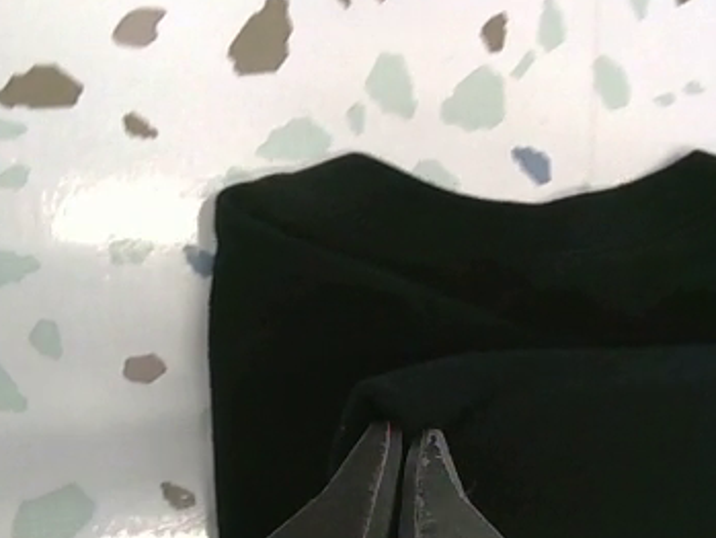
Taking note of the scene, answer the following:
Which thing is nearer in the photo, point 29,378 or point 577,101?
point 29,378

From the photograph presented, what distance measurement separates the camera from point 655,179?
0.27 metres

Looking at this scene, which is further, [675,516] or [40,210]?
[675,516]

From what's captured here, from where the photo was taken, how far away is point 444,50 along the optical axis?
244 mm

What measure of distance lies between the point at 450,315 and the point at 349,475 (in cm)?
12.6

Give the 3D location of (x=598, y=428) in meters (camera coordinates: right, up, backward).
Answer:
(0.070, -0.046, -0.225)

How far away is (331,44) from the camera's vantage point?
232 mm

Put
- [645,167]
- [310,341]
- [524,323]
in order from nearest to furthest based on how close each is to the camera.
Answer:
[310,341] < [524,323] < [645,167]

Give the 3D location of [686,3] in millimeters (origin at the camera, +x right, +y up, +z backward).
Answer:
(117, 95, -277)

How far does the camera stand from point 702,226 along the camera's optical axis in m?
0.27

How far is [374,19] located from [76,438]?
141 mm

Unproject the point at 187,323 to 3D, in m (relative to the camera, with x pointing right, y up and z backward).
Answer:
(-0.045, -0.015, -0.218)

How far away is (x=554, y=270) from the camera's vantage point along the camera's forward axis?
0.25m

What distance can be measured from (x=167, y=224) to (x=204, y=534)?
0.274ft

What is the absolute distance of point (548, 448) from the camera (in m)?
0.22

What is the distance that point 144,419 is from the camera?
214mm

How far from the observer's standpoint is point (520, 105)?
0.830ft

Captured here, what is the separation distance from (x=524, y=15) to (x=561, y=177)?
5.3 cm

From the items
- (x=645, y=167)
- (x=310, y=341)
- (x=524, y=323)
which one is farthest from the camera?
(x=645, y=167)

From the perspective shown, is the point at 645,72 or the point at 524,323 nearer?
the point at 524,323

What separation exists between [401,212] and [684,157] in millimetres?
112

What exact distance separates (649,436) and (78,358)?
160 millimetres

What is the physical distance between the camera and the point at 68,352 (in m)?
0.21
